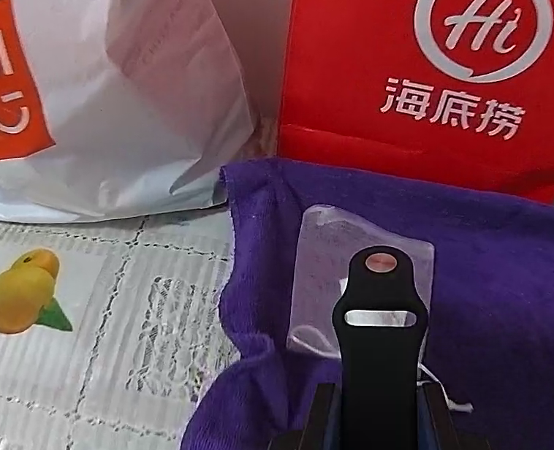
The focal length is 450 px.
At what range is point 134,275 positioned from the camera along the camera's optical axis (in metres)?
0.273

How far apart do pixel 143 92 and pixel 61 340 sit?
144 mm

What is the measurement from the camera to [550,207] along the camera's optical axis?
30.0 cm

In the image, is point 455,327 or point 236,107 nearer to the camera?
point 455,327

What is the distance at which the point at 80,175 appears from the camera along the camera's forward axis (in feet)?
0.806

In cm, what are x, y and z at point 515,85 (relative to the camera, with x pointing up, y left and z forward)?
(9.5, -14.8, 25.2)

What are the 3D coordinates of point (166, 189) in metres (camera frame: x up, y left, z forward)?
(0.023, 0.070, 0.276)

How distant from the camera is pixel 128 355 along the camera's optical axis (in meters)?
0.235

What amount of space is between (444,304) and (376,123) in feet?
0.424

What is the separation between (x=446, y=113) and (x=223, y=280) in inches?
7.09

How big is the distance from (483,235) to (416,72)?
13.2cm

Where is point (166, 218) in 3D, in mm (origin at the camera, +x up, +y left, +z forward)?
(6, 78, 308)

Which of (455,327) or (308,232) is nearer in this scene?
(455,327)

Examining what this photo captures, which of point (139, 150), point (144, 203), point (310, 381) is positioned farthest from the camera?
point (144, 203)

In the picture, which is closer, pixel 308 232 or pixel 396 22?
pixel 396 22

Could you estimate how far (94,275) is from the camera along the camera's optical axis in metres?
0.270

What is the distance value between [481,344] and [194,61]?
23.9cm

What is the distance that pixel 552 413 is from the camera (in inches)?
8.37

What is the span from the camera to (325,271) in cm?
26.8

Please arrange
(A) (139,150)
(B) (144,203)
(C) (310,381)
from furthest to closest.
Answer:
1. (B) (144,203)
2. (A) (139,150)
3. (C) (310,381)

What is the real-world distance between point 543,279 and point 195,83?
0.274 m

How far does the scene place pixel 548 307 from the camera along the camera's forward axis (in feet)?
0.885

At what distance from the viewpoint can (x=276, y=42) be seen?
0.328 m
